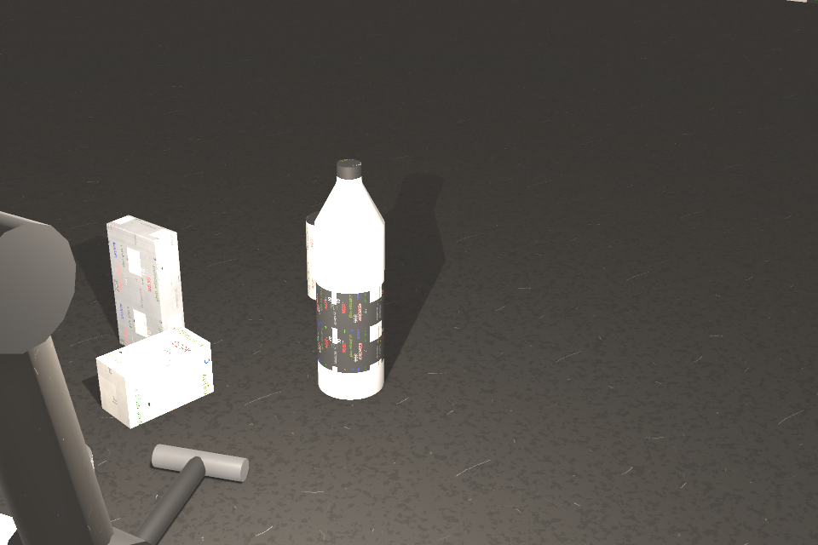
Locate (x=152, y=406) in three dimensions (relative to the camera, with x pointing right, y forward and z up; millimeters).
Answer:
(-322, 1364, -169)

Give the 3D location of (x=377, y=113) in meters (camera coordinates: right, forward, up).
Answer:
(-0.075, 2.554, 0.374)

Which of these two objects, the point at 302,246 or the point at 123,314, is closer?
the point at 123,314

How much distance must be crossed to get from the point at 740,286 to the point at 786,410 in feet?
1.21

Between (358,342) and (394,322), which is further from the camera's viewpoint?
(394,322)

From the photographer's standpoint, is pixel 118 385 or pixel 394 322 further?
pixel 394 322

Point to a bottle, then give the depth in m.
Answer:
(349, 289), 1.350 m

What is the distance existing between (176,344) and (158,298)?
91mm

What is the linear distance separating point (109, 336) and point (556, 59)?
183.9 cm

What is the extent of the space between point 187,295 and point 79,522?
851mm

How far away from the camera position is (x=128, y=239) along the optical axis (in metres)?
1.45

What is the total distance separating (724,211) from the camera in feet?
6.67

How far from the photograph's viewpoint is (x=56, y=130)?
2403mm

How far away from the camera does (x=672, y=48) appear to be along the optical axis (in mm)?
3180

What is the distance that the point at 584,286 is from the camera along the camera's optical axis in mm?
1734

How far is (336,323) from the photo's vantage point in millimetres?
1373

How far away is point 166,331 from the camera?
142.2 centimetres

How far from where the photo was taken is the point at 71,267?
76.1 cm
